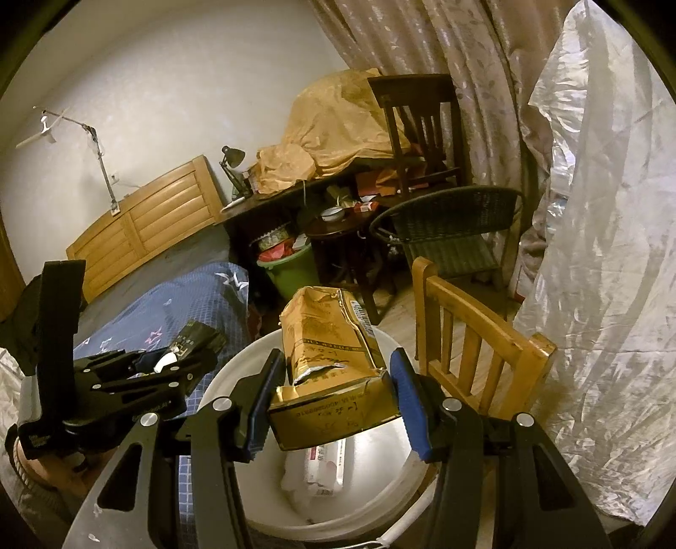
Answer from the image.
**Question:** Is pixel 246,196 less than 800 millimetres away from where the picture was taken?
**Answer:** no

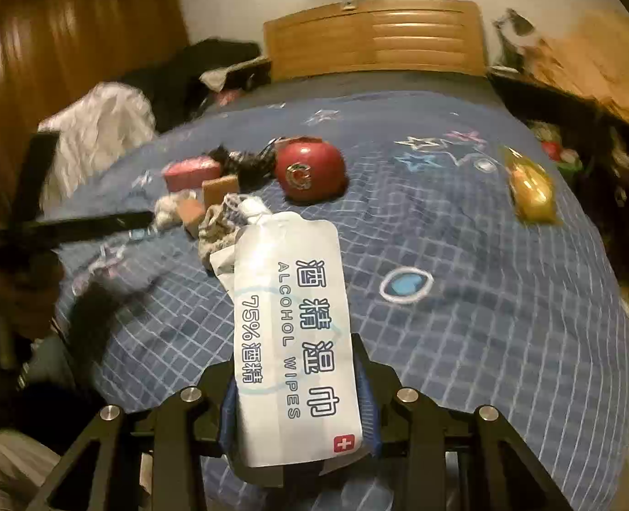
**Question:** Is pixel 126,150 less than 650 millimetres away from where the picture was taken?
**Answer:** no

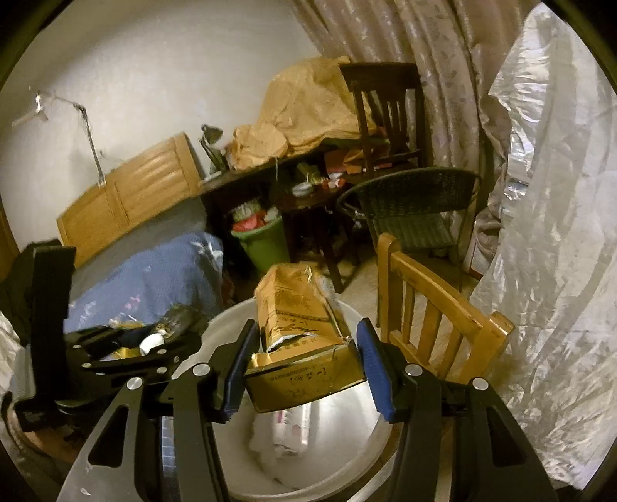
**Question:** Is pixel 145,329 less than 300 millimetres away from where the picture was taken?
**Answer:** yes

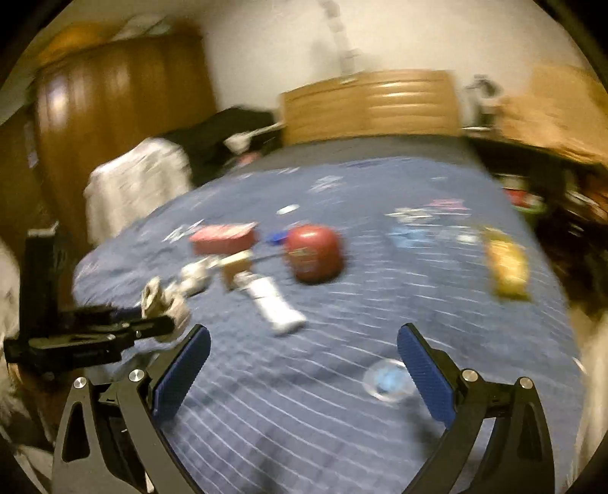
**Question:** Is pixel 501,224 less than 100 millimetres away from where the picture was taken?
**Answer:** no

